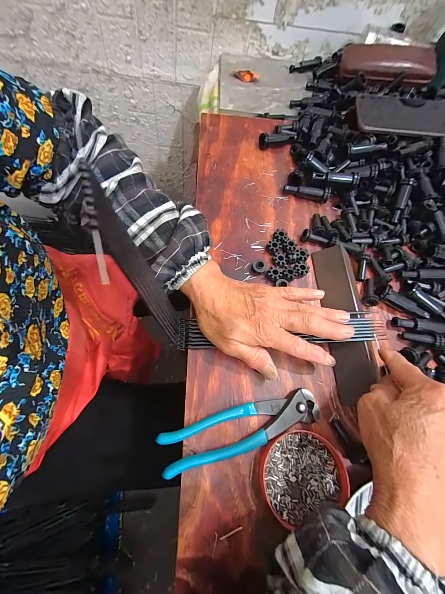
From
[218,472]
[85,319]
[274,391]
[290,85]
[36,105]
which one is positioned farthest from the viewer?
[290,85]

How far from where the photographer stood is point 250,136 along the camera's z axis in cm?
43.6

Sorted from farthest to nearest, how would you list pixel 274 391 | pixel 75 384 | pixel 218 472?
pixel 75 384 > pixel 274 391 > pixel 218 472

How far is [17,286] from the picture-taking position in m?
0.196

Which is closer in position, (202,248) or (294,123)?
(202,248)

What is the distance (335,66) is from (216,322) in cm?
60.6

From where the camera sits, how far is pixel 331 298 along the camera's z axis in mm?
322

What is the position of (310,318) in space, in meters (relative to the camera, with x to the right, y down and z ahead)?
(0.089, 0.020, 0.270)

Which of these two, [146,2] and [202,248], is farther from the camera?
[146,2]

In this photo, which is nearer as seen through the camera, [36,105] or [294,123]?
[36,105]

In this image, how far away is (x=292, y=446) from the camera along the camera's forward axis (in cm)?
26.7

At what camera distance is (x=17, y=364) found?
18.4cm

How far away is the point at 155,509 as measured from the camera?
885 mm

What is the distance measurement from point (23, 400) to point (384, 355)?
32.7 centimetres

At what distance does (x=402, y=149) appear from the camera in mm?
408

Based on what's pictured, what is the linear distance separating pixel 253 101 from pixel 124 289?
453 mm

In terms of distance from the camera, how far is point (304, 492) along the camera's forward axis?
25.7 cm

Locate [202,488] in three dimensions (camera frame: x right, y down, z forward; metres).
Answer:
(-0.020, 0.178, 0.248)

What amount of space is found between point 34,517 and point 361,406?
96.8 centimetres

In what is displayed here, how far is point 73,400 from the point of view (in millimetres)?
380

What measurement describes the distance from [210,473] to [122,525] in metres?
0.858

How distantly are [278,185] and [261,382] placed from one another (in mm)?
298

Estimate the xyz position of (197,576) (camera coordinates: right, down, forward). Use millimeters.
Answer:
(-23, 236, 229)
